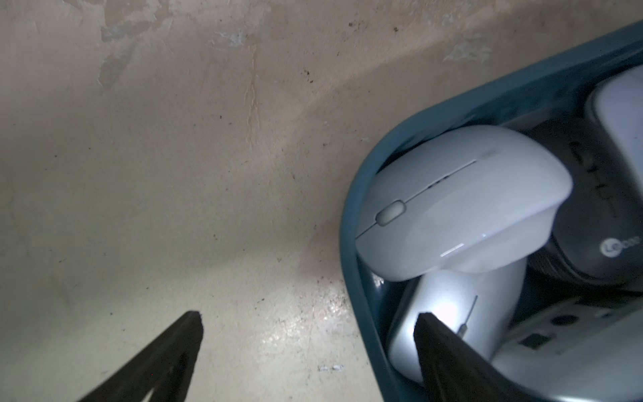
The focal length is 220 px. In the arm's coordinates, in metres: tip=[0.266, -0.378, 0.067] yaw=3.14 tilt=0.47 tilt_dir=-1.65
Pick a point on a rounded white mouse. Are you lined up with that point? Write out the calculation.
Rounded white mouse: pixel (462, 209)
Going straight down, the gripper lands at: (308, 280)
Offset right in the picture ≈ 0.067 m
Offset up in the picture ≈ 0.044 m
Picture right, in the arm's axes = (cos(yaw), sin(yaw)) = (cos(3.14), sin(3.14)) = (-1.000, 0.002)
Picture up, in the arm's axes = (-sin(yaw), cos(yaw)) = (-0.002, -1.000)
Move = offset right · picture right + offset up · picture up = 0.067 · (-1.000, 0.002) + 0.044 · (-0.002, -1.000) = (-0.067, -0.044) m
Goal = tip + move = (0.266, -0.378) + (-0.067, -0.044) = (0.199, -0.422) m
Length of the move = √((-0.067)² + (-0.044)²) = 0.080 m
Lined up (within 0.02 m)? 0.080 ≥ 0.02, so no
